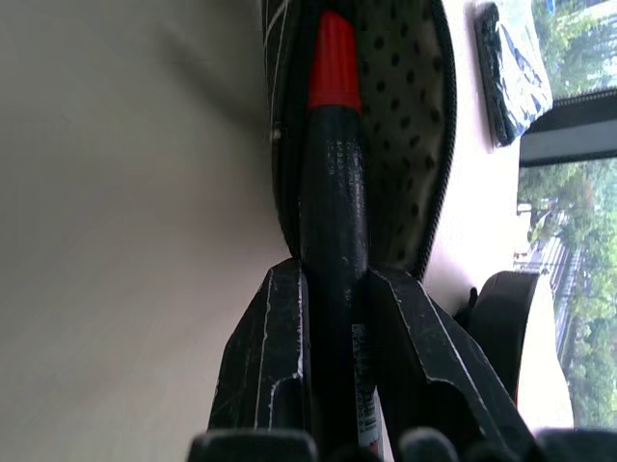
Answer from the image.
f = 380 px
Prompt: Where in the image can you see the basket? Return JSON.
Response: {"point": null}

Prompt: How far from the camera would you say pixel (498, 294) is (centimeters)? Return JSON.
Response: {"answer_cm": 35.7}

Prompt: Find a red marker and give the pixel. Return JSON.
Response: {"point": [333, 192]}

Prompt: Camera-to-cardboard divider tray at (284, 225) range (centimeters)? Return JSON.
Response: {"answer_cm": null}

